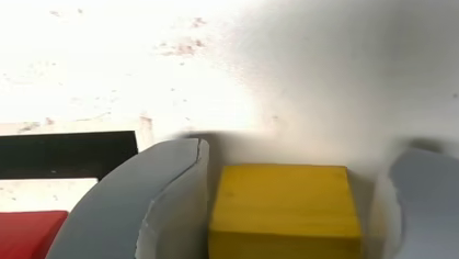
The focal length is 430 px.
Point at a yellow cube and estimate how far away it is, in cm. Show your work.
Pixel: (284, 226)
Endpoints: (209, 239), (360, 239)
Span in the image = 360 - 209 = 151 px
Physical span ≈ 4.0 cm
Depth = focal length · physical span / span in the image = 430 · 4.0 / 151 = 11.4 cm
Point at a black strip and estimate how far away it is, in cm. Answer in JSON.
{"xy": [87, 155], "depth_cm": 15.6}
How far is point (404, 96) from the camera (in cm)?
12.8
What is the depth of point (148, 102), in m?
0.142
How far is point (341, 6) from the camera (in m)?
0.119
